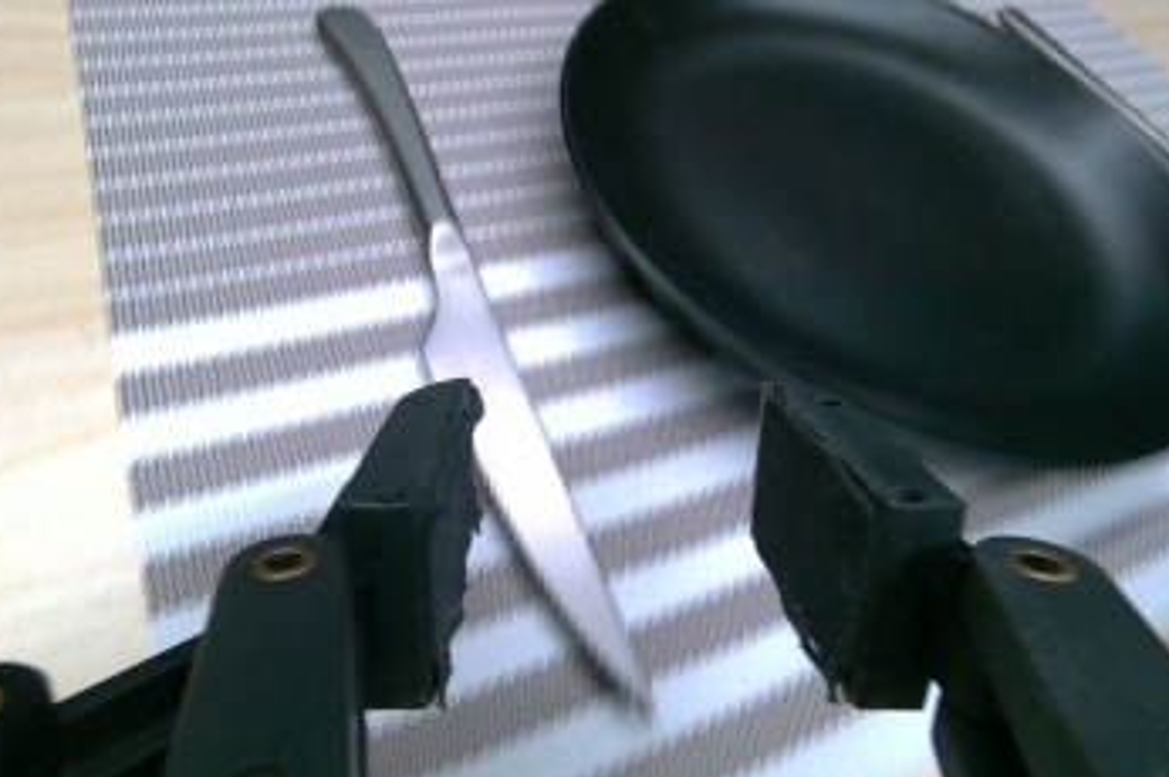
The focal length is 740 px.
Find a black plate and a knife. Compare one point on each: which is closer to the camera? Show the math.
Black plate: pixel (886, 207), depth: about 23.4 cm
Knife: pixel (464, 346), depth: about 18.3 cm
Depths: 18.3 < 23.4
Answer: knife
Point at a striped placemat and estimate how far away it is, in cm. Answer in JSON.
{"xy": [265, 275], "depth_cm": 18.5}
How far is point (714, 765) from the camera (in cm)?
14.4
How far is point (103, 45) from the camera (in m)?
0.218
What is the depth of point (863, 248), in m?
0.222
